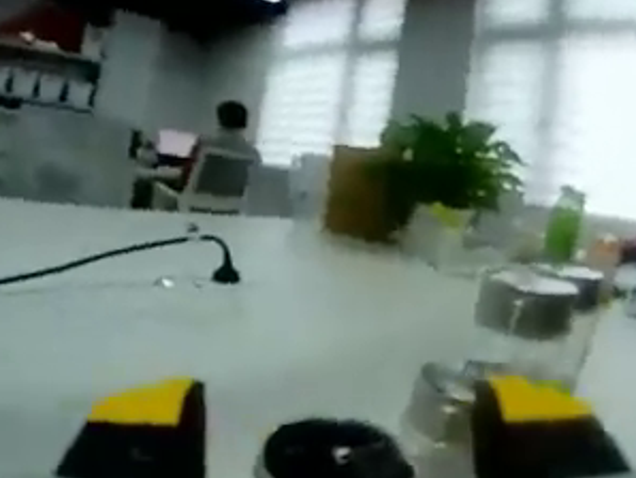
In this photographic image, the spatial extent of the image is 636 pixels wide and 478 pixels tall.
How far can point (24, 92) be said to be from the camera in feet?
12.602

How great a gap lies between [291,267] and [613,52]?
2427mm

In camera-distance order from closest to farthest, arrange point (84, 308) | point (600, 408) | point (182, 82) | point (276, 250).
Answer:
point (600, 408) → point (84, 308) → point (276, 250) → point (182, 82)

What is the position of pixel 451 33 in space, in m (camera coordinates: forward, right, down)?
(2.872, 0.959, -1.472)

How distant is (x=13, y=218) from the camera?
0.674 metres

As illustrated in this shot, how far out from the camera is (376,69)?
3.400m

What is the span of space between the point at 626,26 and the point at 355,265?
2379 mm

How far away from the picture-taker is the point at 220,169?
101.38 inches

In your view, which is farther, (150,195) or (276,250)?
(150,195)

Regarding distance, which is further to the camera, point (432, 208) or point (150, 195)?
point (150, 195)

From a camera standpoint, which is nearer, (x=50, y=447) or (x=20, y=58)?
(x=50, y=447)

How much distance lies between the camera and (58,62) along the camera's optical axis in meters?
4.080

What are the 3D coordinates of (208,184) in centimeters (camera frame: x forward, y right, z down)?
(257.6, -65.2, -31.3)

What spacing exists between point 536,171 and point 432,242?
1816mm

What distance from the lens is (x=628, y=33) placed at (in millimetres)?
1918

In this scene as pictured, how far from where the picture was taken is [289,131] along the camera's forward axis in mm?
4182

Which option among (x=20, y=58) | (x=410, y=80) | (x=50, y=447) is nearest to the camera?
(x=50, y=447)

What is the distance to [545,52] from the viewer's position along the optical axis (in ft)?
7.708

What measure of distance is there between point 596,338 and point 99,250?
725 millimetres

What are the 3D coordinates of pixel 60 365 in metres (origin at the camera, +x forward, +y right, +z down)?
(0.272, -0.183, 0.095)

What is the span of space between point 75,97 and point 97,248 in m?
4.631

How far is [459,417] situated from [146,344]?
0.274 m

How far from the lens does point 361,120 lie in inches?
138.19
